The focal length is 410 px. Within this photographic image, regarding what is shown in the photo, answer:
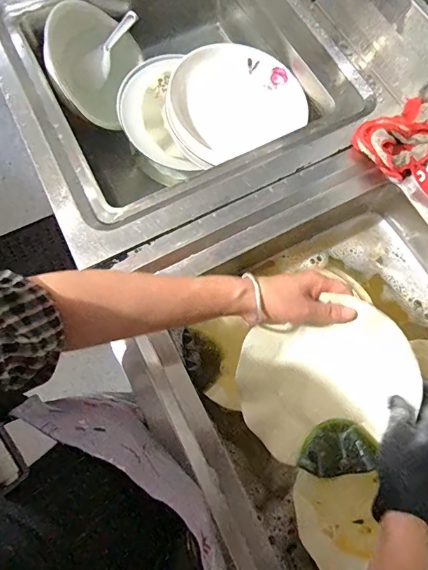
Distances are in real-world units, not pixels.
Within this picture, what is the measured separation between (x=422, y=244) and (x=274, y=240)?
0.25 m

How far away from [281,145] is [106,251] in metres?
0.31

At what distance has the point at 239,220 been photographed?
0.60m

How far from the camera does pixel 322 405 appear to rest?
0.49 m

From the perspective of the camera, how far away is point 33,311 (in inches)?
14.14

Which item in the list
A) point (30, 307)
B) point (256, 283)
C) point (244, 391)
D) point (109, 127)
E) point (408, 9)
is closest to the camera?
point (30, 307)

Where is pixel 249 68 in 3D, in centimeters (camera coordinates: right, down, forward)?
(6.9, -41.1, 77.5)

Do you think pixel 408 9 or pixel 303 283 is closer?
pixel 303 283

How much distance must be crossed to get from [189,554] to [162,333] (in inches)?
13.86

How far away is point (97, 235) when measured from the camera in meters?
0.60

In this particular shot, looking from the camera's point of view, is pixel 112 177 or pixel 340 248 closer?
pixel 340 248

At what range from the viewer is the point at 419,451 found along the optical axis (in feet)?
1.28

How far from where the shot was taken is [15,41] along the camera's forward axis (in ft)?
2.52

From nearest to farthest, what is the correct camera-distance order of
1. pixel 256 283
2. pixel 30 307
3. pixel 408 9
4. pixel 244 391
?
pixel 30 307
pixel 256 283
pixel 244 391
pixel 408 9

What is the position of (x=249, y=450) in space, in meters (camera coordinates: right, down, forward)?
(0.053, 0.243, 0.600)

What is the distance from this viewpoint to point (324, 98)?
0.70 m

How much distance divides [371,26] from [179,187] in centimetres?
41.7

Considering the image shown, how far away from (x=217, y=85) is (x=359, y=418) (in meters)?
0.61

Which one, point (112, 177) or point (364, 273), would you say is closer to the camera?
point (364, 273)

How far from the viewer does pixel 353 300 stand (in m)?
0.47

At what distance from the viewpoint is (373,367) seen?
1.546 feet

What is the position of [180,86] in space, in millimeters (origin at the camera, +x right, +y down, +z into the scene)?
(-58, -348, 723)

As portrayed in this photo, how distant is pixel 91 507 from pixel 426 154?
63.5cm
